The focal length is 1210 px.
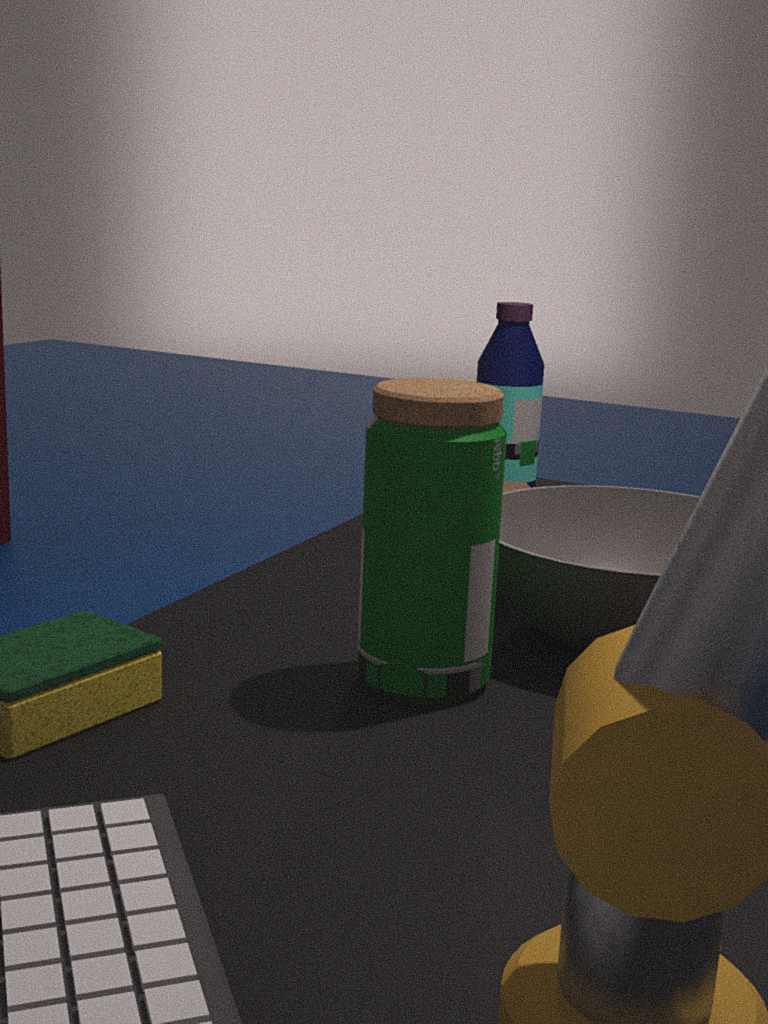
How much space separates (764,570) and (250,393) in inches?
200.09

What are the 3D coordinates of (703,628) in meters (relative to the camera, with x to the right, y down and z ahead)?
(0.076, 0.028, 0.287)

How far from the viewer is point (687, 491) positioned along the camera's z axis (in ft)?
12.569

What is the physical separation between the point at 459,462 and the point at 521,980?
0.903ft

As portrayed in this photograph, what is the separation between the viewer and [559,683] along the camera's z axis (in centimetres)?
63.2

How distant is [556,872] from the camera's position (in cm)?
45.4

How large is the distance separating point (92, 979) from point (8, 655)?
225 millimetres

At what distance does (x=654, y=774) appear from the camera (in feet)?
0.938

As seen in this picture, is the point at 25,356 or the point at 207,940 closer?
the point at 207,940

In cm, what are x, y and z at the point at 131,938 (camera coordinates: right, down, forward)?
(-7.9, 13.3, 37.8)

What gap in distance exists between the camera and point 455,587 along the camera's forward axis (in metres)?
0.580

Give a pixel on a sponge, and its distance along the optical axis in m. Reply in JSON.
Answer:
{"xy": [72, 678], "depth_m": 0.539}

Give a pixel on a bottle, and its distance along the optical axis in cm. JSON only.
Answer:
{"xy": [519, 386], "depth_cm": 98.3}

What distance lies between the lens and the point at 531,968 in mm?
340

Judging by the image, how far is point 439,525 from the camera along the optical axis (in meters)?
0.570

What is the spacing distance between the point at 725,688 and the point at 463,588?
298 mm

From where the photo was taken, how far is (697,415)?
522.8 cm

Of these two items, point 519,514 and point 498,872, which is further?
point 519,514

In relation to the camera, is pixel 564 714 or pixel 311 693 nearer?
pixel 564 714
